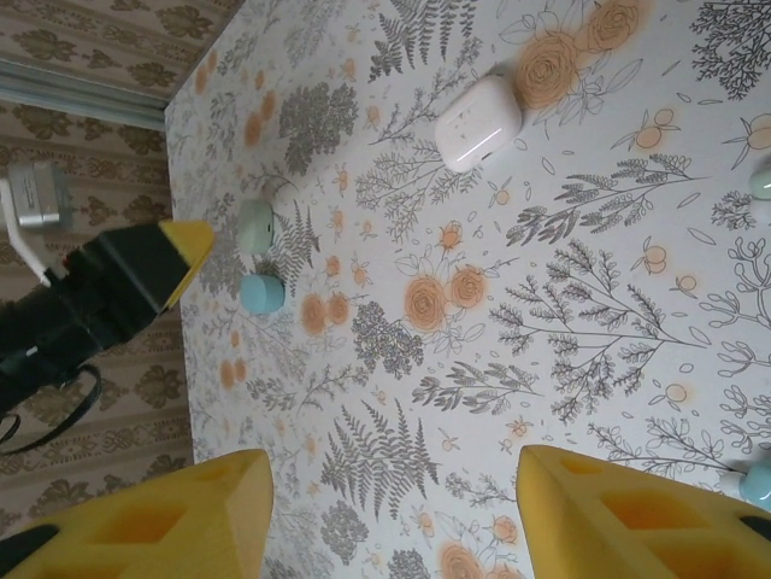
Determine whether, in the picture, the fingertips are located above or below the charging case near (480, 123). below
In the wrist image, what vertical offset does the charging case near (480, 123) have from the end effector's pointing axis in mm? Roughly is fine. up 42 mm
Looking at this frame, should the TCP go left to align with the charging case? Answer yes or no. no
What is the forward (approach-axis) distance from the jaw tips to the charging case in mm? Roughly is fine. 235 mm
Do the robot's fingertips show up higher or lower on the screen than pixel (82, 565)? higher
